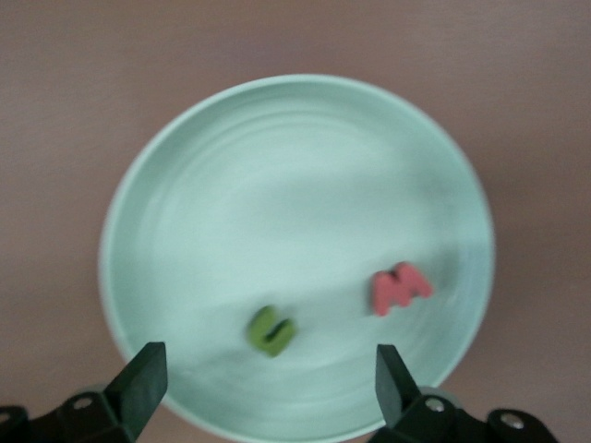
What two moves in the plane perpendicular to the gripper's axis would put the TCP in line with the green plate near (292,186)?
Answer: 0.8 centimetres to the right, 7.5 centimetres up
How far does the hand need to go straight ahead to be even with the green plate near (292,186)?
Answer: 3.9 centimetres
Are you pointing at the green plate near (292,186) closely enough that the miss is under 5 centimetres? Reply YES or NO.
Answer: NO
